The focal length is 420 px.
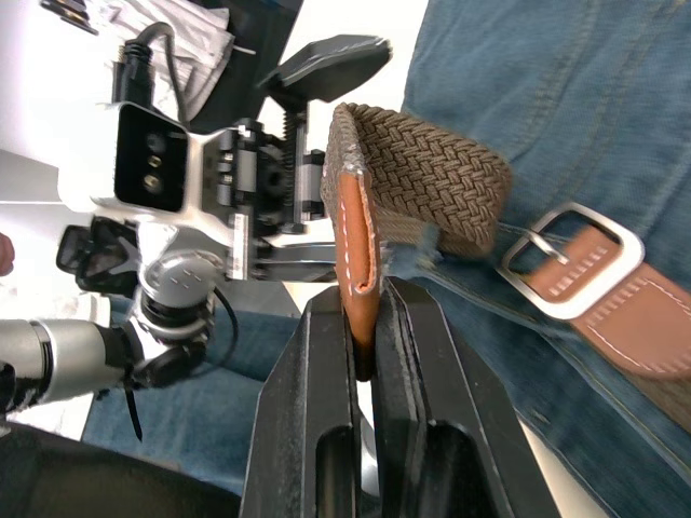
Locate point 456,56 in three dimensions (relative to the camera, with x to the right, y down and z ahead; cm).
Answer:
(7.4, -13.2, 28.0)

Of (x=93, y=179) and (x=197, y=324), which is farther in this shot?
(x=197, y=324)

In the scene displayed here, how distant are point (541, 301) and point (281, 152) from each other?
0.490 ft

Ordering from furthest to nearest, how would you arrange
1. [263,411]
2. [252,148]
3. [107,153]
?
[252,148], [107,153], [263,411]

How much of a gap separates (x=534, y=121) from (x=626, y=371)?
0.423ft

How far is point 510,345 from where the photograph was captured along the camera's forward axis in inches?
7.45

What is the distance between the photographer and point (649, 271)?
0.131 meters

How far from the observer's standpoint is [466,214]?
0.142m

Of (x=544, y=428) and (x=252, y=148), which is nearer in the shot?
(x=544, y=428)

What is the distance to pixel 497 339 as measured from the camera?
7.69 inches

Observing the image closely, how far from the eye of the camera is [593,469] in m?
0.152

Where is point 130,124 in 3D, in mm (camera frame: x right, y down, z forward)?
(-87, -53, 170)

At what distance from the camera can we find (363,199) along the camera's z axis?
79 millimetres

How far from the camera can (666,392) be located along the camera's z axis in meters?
0.130

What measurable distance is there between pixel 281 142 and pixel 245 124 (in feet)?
0.078

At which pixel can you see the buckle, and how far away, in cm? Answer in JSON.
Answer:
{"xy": [560, 259], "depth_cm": 15.9}

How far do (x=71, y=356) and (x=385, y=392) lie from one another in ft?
0.980

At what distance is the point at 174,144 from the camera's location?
192 mm
